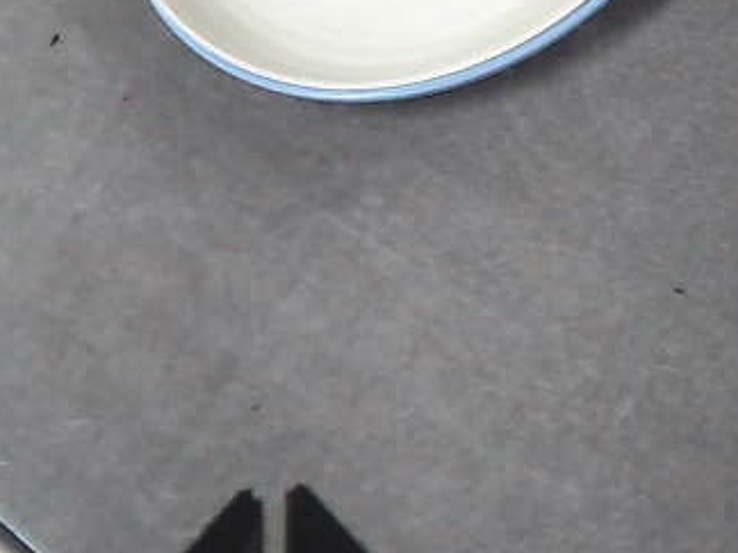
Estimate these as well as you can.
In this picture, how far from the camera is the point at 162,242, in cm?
Its depth is about 35.0 cm.
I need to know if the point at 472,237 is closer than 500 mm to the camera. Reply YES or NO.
YES
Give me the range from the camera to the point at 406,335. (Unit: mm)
The camera is 319 mm from the point at 406,335.
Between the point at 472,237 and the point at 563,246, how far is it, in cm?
About 2.7 cm apart.
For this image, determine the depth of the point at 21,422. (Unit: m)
The depth is 0.346 m.
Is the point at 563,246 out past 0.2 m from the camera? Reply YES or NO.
YES
